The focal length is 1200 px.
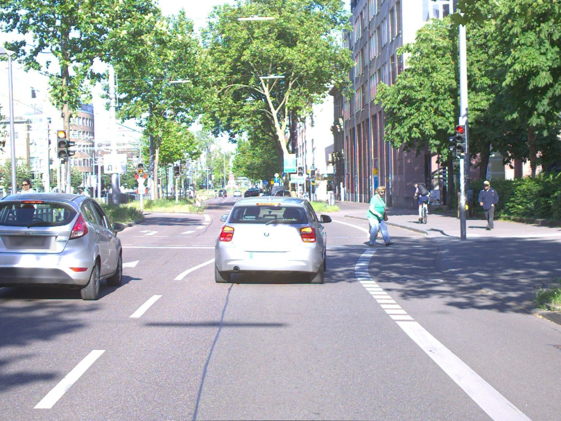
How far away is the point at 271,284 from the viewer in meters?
19.6

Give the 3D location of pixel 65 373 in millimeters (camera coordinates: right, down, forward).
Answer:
(-1786, 1337, 9941)

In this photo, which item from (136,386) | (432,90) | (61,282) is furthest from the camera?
(432,90)

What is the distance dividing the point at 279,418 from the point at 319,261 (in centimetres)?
1072

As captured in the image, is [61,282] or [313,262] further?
[313,262]

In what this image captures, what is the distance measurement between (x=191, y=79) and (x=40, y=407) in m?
69.9

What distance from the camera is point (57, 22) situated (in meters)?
38.5

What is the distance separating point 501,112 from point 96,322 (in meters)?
43.3

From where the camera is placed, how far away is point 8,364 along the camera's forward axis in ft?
34.5

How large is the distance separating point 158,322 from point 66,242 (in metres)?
2.28

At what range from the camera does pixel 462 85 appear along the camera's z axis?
5433cm

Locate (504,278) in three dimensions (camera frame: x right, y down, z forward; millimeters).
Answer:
(3745, 1134, 20176)

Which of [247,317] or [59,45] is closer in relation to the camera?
[247,317]

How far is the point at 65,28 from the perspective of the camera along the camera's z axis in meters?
37.9

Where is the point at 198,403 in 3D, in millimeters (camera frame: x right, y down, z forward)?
(-595, 1401, 8769)

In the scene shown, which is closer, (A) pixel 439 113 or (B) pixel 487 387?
(B) pixel 487 387

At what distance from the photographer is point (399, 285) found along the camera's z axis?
19.5 metres

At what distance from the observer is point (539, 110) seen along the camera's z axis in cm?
4416

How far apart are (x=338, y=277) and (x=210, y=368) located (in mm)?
10911

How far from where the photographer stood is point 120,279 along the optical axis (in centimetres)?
1838

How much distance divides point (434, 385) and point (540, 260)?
15.1 metres

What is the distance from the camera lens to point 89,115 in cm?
4028

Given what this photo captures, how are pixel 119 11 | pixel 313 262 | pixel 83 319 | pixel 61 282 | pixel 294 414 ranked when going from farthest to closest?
pixel 119 11
pixel 313 262
pixel 61 282
pixel 83 319
pixel 294 414
